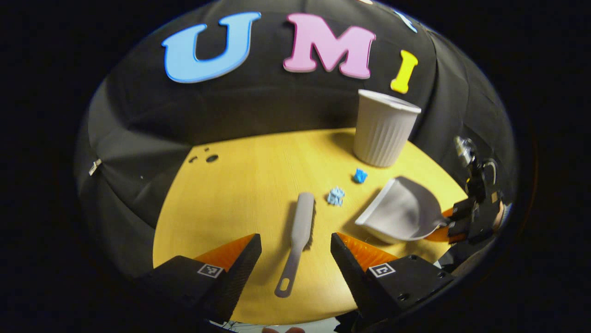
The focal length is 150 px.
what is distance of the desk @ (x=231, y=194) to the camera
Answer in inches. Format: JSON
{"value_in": 12.4}
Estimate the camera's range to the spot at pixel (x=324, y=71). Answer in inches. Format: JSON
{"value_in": 12.7}
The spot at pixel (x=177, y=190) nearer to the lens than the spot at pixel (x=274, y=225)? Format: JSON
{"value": false}
